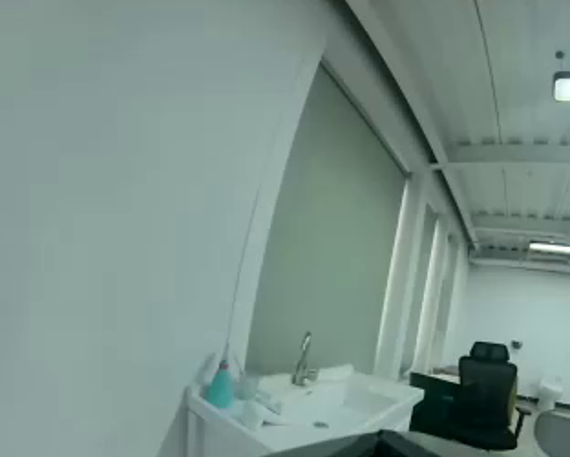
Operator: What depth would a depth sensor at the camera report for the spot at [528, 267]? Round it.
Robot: It's about 3.4 metres away.
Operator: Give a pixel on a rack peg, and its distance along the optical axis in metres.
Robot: I don't see a rack peg.
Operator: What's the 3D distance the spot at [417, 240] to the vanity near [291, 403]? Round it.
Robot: Around 1.9 metres.
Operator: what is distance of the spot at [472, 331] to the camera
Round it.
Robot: The spot at [472, 331] sits about 3.6 metres away.
